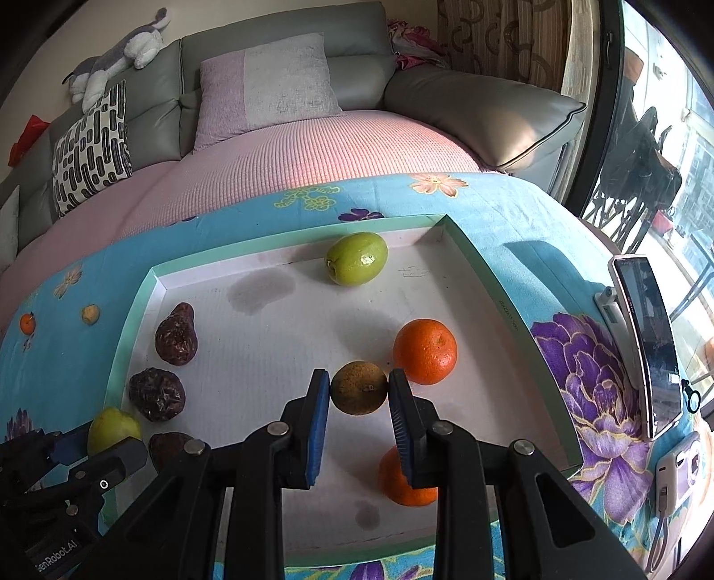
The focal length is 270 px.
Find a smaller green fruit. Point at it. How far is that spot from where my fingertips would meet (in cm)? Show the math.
Where the fingertips would meet: pixel (357, 382), depth ~ 12.9 cm
Smaller green fruit: pixel (356, 258), depth ~ 19.6 cm
Ahead = object depth - fingertip depth = 19.6 - 12.9 = 6.7 cm
Right of the fingertips ~ -0.1 cm
Down from the fingertips ~ -7.2 cm
Total distance = sqrt(ahead**2 + right**2 + down**2) = sqrt(6.7**2 + (-0.1)**2 + (-7.2)**2) = 9.8 cm
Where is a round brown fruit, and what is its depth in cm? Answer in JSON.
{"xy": [359, 387], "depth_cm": 11.6}
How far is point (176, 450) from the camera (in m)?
0.11
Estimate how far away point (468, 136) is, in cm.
43.5
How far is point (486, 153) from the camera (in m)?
0.41
